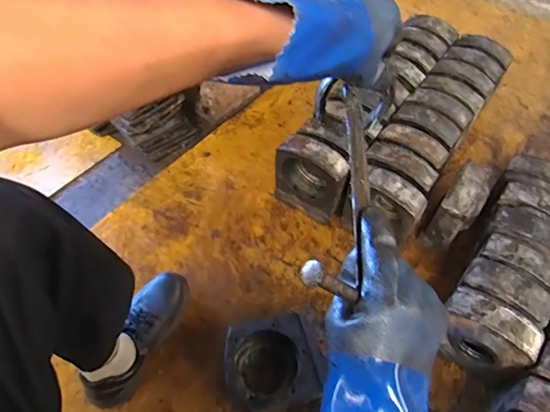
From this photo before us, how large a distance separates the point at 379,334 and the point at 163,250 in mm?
775

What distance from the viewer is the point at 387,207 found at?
0.992 metres

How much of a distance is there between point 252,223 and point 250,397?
45.2cm

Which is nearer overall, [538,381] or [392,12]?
[392,12]

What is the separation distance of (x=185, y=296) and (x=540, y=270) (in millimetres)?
703

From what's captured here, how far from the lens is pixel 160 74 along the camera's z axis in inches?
11.72

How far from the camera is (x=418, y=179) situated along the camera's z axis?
0.917 meters

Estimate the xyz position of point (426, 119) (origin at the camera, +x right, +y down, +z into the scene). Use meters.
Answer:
(0.360, -0.204, 1.007)

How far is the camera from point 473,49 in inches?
46.89

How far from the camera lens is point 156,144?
112.7cm

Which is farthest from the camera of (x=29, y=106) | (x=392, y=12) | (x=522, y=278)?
(x=522, y=278)

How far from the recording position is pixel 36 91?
0.859 feet

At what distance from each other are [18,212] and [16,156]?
0.819 m

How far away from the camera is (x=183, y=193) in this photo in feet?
3.624

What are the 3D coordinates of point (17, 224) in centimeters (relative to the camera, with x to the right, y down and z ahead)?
(-25.6, 1.9, 45.1)

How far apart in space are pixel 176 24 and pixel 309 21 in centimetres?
8.5

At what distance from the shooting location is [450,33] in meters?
1.221

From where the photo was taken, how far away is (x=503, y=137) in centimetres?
123.7

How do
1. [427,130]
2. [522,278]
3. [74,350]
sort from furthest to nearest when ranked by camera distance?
1. [427,130]
2. [522,278]
3. [74,350]

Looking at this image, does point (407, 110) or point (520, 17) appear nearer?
point (407, 110)

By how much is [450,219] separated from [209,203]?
22.78 inches

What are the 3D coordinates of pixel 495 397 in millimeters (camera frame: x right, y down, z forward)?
(429, 372, 792)

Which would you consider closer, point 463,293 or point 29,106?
point 29,106
